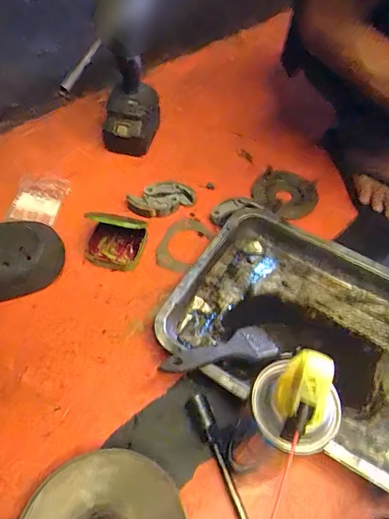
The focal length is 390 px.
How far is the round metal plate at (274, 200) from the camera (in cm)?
66.2
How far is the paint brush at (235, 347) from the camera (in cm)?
46.1
